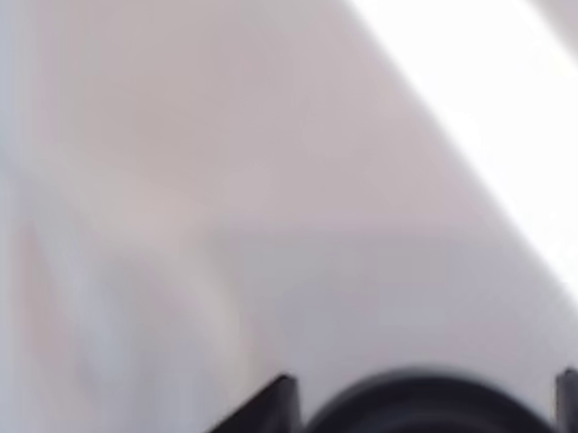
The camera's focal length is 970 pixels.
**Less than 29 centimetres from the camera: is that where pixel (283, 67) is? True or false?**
True

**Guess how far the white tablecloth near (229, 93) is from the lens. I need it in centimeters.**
Around 16.4 centimetres

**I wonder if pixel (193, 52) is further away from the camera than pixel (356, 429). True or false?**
True

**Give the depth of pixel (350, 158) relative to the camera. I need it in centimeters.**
Around 16.5 centimetres

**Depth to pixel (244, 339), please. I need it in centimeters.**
Around 16.9 centimetres

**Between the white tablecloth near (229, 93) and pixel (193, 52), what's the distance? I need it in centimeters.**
Around 0.9 centimetres

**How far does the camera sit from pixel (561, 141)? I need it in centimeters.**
Around 16.6 centimetres

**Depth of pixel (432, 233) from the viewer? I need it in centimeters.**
Around 16.7 centimetres

